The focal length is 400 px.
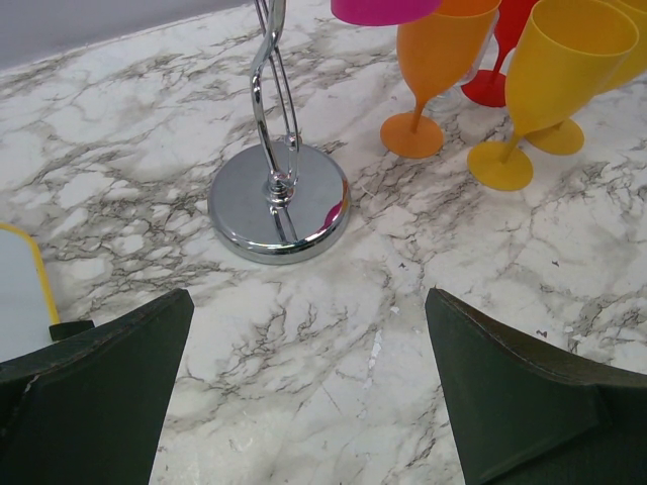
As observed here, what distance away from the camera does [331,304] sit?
1.190 ft

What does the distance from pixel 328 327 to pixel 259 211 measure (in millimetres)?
131

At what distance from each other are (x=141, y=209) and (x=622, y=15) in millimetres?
469

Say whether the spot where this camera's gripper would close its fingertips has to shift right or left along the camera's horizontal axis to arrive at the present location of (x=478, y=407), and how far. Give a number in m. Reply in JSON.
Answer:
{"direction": "right", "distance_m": 0.046}

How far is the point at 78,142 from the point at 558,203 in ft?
1.801

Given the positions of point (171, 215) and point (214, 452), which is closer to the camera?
point (214, 452)

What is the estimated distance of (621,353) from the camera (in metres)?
0.346

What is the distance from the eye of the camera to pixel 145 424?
111mm

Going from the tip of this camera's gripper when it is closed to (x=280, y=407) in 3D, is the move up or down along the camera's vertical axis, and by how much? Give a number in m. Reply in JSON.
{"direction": "down", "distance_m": 0.110}

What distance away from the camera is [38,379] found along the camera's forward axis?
2.77 inches

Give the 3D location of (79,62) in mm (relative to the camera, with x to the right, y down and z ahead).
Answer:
(-339, -254, 536)

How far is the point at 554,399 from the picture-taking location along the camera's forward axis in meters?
0.067

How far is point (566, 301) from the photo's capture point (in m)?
0.369

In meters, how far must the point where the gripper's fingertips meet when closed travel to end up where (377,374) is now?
0.209

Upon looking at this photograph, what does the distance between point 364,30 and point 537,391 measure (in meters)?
0.622

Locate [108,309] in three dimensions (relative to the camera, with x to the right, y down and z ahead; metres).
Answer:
(-0.197, 0.056, 0.355)

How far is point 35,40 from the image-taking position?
0.531 m

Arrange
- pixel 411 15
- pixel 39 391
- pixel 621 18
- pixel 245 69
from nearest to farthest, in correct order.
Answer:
1. pixel 39 391
2. pixel 411 15
3. pixel 621 18
4. pixel 245 69

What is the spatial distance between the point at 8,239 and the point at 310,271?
10.50 inches

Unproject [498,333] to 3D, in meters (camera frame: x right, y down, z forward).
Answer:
(0.043, 0.022, 0.098)

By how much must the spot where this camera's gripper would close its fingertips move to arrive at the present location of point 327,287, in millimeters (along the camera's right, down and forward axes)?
(7, 19, 223)

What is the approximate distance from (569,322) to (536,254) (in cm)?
7.3

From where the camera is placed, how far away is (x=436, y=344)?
13.9cm

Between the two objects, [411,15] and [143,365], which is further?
[411,15]

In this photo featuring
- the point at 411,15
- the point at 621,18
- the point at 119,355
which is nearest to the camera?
the point at 119,355

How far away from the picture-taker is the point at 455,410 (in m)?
0.118

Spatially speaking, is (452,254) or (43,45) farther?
(43,45)
